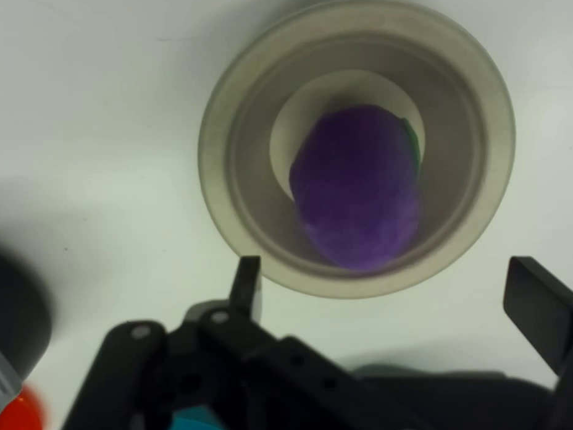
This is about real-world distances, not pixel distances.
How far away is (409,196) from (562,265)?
0.156 metres

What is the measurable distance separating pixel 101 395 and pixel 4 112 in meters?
0.222

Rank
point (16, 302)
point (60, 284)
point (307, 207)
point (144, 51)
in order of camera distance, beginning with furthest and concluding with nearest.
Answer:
1. point (60, 284)
2. point (16, 302)
3. point (144, 51)
4. point (307, 207)

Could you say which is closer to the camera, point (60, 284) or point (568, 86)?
point (568, 86)

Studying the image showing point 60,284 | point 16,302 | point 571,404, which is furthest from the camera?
point 60,284

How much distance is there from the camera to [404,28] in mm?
202

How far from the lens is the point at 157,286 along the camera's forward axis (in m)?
0.306

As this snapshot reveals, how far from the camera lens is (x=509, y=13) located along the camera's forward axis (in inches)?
8.96

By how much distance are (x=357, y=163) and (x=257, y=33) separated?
0.089m

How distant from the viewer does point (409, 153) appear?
21.6cm

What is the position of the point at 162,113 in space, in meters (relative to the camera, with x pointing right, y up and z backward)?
(-0.068, 0.056, -0.252)

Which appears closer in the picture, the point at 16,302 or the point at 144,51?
the point at 144,51

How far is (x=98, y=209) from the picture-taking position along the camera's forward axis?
27.9 cm

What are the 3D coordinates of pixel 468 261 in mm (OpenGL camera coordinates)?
(119, -31, -295)

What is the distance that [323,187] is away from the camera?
210 millimetres

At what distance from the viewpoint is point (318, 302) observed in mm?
310

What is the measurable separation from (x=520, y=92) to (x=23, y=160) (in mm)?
282

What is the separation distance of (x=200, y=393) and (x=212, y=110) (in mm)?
139

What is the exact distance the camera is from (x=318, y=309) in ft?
1.027

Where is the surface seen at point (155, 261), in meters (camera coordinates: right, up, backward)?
(-0.085, -0.030, -0.296)

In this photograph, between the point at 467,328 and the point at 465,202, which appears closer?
the point at 465,202

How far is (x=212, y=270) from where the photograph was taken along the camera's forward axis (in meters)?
0.300

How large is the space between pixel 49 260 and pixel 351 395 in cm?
27.1
